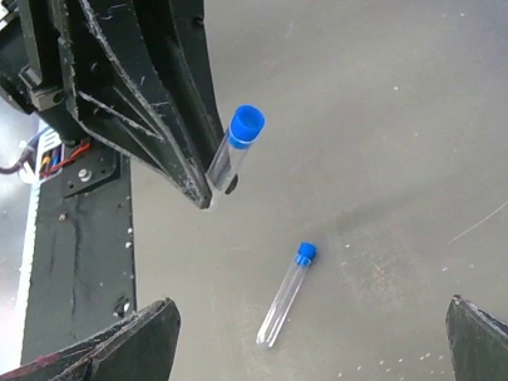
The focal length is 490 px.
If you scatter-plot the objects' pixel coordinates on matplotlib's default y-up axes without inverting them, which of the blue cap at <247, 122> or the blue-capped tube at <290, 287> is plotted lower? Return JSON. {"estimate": "the blue cap"}
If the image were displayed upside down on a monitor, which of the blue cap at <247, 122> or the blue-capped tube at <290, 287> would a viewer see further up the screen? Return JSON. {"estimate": "the blue-capped tube"}
